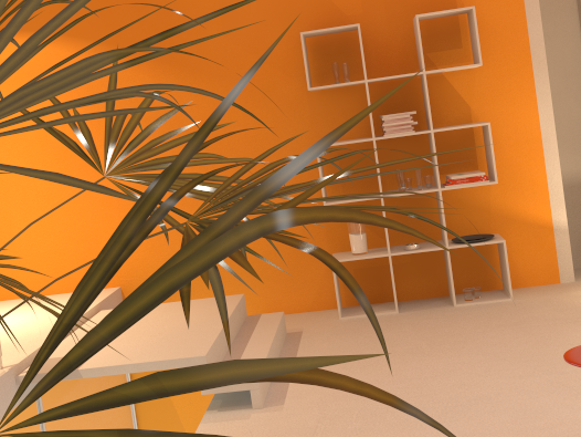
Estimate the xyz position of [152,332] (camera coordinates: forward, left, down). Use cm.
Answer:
(575, 81, 67)

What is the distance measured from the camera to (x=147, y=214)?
116cm

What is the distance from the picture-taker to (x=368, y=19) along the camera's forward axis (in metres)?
7.01

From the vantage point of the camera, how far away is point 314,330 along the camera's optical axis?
6.65m

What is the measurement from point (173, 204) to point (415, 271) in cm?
606

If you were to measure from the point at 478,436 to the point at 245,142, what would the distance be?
348 centimetres

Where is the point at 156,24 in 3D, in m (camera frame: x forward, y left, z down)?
(7.12, 0.99, -1.43)

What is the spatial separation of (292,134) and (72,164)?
1.67 meters

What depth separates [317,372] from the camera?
105 centimetres

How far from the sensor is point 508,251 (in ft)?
23.4

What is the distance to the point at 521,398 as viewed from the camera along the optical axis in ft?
15.3

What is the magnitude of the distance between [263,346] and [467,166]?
2.28 metres

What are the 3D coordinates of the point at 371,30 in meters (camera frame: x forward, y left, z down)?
(7.02, -0.58, -1.35)

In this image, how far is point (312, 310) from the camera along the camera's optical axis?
7.28 metres

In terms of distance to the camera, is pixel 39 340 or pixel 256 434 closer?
pixel 256 434

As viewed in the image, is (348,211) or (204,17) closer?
(348,211)

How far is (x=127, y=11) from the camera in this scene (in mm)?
7126

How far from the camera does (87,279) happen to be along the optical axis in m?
1.17

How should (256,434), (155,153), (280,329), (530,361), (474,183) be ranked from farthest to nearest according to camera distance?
(474,183) > (280,329) > (530,361) > (256,434) > (155,153)

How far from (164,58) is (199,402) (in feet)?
8.47

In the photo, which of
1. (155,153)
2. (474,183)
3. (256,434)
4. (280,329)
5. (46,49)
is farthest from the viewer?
(46,49)

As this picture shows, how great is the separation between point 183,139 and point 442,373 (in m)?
2.74
